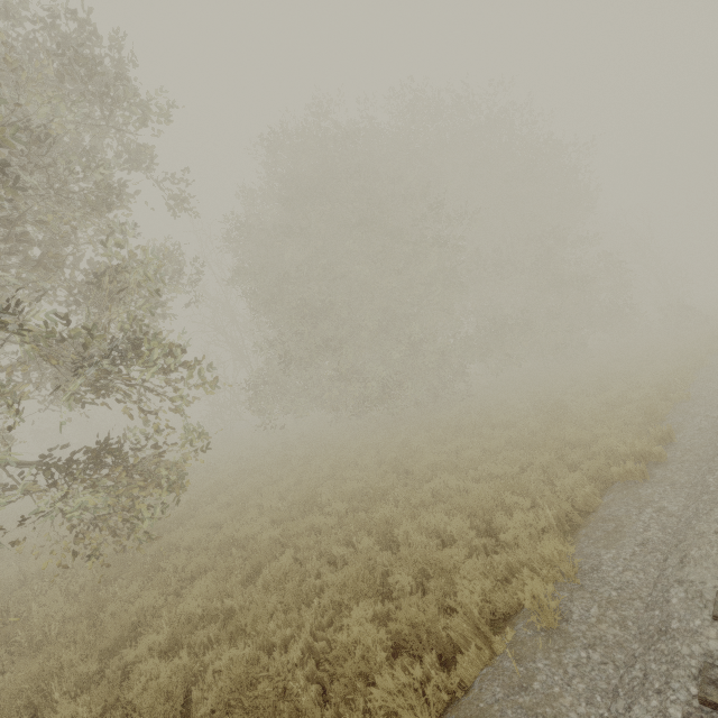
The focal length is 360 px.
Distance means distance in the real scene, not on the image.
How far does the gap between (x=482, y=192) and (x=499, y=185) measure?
3.40ft

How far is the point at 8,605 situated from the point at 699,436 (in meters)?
14.9

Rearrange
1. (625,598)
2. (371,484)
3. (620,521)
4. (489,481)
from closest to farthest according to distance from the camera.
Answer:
(625,598)
(620,521)
(489,481)
(371,484)

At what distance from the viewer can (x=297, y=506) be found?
9.66 metres

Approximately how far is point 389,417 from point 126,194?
1473 cm

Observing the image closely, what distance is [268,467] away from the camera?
1500 centimetres

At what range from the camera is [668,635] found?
134 inches

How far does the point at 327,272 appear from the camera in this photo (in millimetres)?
16672

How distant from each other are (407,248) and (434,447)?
8.85 m

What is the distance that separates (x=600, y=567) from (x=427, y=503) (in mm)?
3797

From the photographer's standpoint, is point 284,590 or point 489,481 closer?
point 284,590

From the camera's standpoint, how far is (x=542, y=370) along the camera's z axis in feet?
74.3

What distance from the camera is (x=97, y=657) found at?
18.3 feet

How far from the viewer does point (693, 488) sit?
5793 mm

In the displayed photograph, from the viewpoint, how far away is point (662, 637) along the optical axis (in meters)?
3.41

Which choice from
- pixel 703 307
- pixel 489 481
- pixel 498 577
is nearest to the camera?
pixel 498 577

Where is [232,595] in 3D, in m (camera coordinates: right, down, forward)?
(-2.36, 4.42, 6.71)

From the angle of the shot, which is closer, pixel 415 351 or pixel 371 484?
pixel 371 484

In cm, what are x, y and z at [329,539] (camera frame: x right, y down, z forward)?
(-64, 386, 770)

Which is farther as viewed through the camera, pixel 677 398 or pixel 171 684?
pixel 677 398

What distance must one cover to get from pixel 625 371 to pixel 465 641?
15511mm

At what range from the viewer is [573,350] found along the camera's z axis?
23.0 metres

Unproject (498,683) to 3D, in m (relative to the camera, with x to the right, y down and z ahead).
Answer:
(1.37, 3.18, 3.52)
